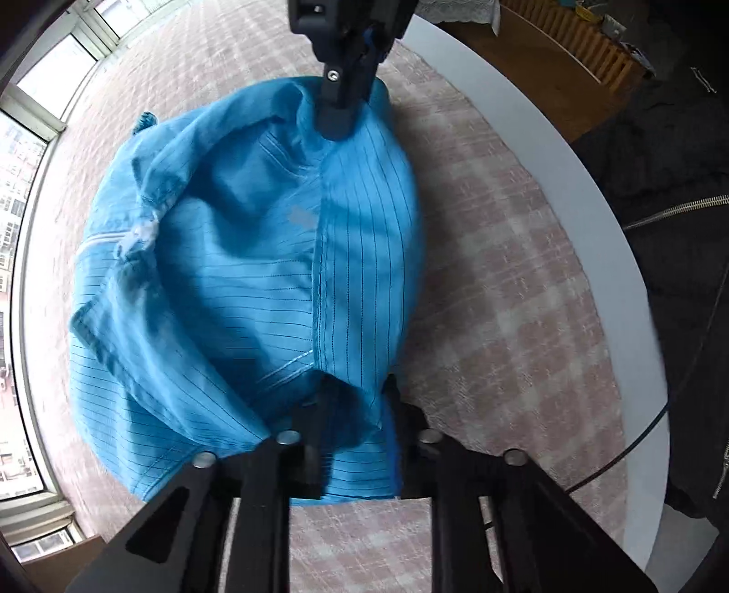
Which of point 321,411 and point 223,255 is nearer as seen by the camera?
point 321,411

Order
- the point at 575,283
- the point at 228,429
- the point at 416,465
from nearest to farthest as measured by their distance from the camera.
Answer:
the point at 416,465, the point at 228,429, the point at 575,283

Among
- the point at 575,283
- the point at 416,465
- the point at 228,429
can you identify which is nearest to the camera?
the point at 416,465

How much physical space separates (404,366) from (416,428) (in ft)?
0.20

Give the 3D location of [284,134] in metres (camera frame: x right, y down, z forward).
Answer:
(-0.044, -0.096, 0.131)

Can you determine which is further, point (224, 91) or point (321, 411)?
point (224, 91)

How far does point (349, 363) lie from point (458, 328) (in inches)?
2.65

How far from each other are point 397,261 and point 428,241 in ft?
0.16

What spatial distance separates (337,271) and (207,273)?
0.225 ft

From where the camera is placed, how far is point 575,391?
5.03 inches

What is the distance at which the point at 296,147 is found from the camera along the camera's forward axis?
5.29 inches

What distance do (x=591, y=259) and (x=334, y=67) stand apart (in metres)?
0.18

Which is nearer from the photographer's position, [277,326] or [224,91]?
[277,326]

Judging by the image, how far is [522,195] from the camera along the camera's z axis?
0.473 ft

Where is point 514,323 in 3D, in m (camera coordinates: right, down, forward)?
(0.082, 0.009, 0.136)

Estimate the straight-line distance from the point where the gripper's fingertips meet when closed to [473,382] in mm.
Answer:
58

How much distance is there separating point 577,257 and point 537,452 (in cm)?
12.2

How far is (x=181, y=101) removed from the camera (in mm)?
186

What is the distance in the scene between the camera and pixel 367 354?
10.2 centimetres

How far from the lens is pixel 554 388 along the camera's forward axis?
0.13 m

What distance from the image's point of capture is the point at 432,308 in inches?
5.59

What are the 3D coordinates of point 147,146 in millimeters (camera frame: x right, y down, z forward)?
(-136, -102, 116)

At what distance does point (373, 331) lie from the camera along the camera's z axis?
0.340ft

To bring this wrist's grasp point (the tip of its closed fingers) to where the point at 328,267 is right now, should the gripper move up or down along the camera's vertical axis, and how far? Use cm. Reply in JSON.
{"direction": "up", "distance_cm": 5.0}

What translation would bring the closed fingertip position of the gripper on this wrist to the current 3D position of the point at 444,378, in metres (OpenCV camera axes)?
(0.043, 0.002, 0.006)

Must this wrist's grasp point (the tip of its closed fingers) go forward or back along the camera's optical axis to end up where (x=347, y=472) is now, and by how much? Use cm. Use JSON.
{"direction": "back", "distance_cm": 2.6}

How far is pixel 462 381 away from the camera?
0.444ft
